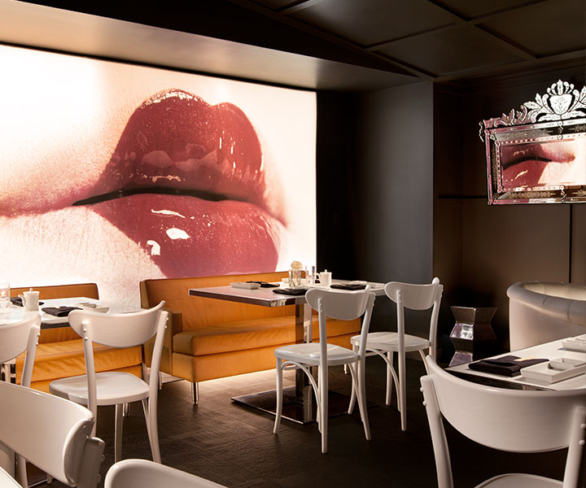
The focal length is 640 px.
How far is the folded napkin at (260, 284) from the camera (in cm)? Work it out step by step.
Endpoints: (245, 283), (278, 283)
Physical size ~ 24.5 cm
Apparent size = 278 - 245 = 33 px
Distance from the camera = focal length * physical size / apparent size = 640 * 24.5 / 33 = 475.2 cm
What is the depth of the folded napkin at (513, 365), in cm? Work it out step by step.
Endpoints: (468, 367), (548, 359)
Physical size ~ 26.9 cm
Apparent size = sqrt((548 - 468)**2 + (367 - 359)**2) = 80 px
Distance from the camera = focal length * physical size / apparent size = 640 * 26.9 / 80 = 215.2 cm
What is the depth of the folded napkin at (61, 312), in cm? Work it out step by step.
Endpoints: (42, 311), (81, 309)
Physical size ~ 20.8 cm
Apparent size = sqrt((81 - 42)**2 + (311 - 309)**2) = 39 px
Distance from the camera = focal length * physical size / apparent size = 640 * 20.8 / 39 = 341.3 cm
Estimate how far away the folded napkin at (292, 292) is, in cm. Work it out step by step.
Endpoints: (273, 291), (306, 291)
Physical size ~ 23.0 cm
Apparent size = 306 - 273 = 33 px
Distance from the camera = focal length * physical size / apparent size = 640 * 23.0 / 33 = 446.1 cm
